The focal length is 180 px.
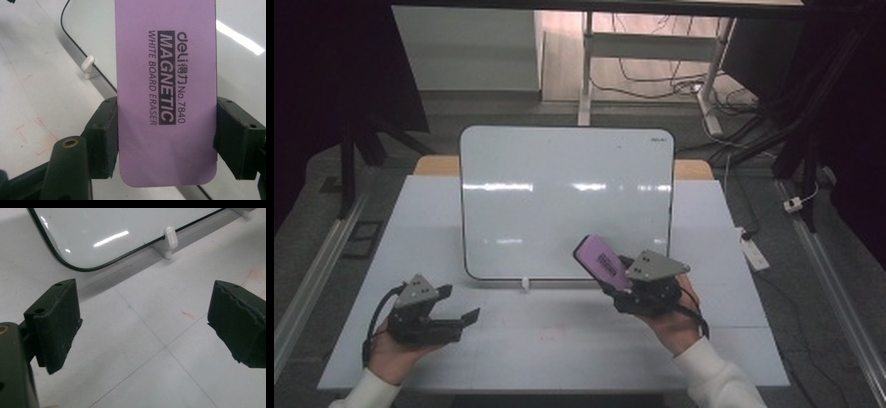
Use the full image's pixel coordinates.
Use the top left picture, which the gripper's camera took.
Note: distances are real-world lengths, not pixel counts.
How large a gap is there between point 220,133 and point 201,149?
0.49 inches

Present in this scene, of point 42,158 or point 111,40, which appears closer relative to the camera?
point 42,158

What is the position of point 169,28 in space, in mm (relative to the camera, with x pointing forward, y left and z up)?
(82, -17, 33)

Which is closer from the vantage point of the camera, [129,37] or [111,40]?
[129,37]

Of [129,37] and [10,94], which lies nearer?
[129,37]

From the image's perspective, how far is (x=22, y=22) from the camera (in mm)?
341

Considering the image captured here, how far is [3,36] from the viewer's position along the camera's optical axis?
31.2 centimetres

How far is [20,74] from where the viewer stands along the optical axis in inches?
10.42

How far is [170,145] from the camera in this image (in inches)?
3.60

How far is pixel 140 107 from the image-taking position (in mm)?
91

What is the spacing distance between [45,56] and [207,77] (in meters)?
0.276

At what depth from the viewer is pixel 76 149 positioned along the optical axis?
6.6cm

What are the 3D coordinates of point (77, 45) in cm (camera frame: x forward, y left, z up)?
(27.6, 8.1, 8.1)

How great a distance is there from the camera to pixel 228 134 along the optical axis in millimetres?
79

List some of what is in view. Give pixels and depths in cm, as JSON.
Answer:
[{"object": "eraser", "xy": [165, 83], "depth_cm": 8.8}]

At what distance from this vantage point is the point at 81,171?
54 millimetres

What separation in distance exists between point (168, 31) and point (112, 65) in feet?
0.518

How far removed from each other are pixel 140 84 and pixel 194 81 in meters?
0.027
